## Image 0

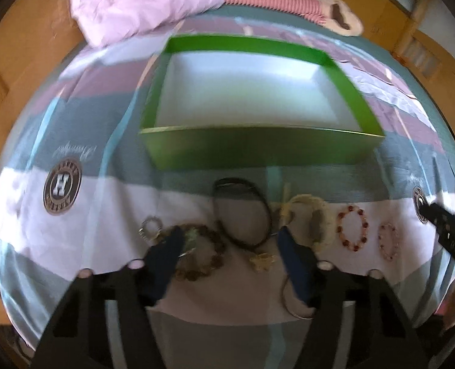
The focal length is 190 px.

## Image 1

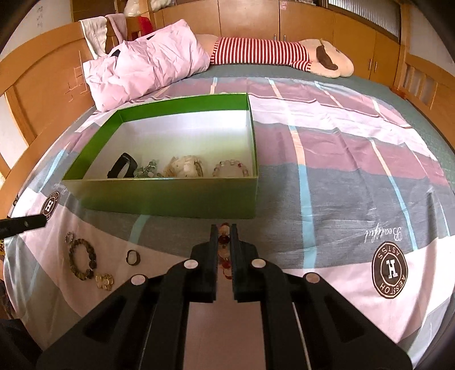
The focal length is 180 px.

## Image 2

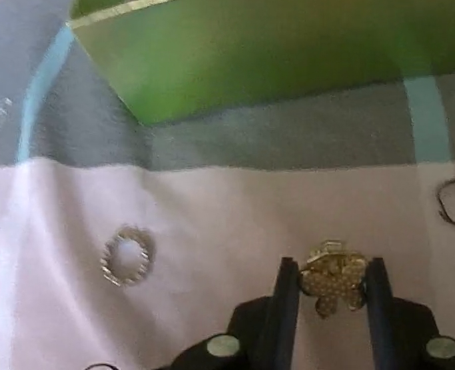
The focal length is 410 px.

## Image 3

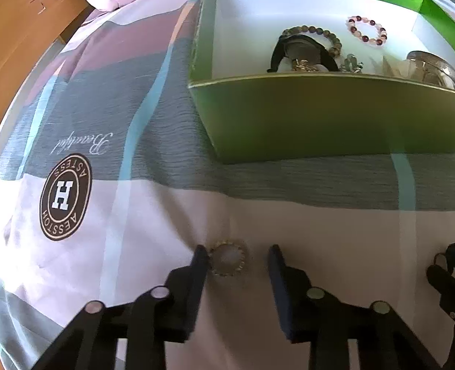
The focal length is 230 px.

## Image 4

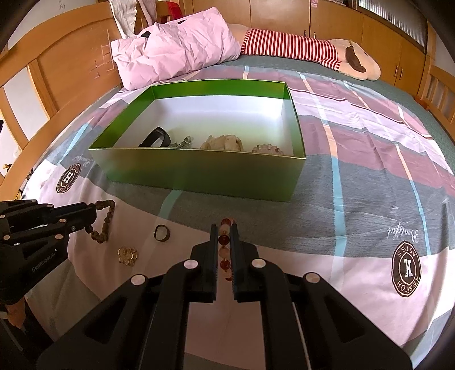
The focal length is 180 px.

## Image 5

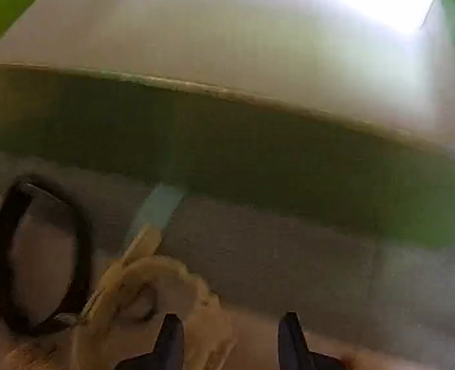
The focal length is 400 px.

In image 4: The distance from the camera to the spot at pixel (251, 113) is 32.2 cm.
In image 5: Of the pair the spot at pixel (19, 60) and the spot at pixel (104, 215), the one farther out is the spot at pixel (19, 60).
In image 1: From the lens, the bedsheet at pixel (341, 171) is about 24.0 cm away.
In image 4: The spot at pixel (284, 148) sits 25.3 cm from the camera.
